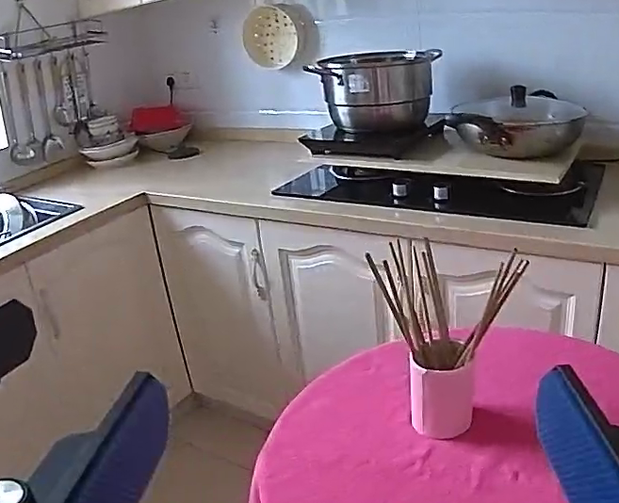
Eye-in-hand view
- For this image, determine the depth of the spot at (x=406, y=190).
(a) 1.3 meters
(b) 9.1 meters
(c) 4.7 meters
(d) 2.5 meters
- a
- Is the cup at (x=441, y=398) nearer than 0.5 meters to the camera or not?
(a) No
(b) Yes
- a
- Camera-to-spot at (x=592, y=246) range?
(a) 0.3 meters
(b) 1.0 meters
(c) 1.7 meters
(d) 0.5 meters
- b
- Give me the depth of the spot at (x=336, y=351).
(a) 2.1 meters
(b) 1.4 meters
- b
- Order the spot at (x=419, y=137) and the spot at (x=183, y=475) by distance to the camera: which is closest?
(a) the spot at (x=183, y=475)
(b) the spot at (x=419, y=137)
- b
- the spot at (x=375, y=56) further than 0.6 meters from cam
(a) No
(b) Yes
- b
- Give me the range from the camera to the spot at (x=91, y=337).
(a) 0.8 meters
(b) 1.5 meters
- b
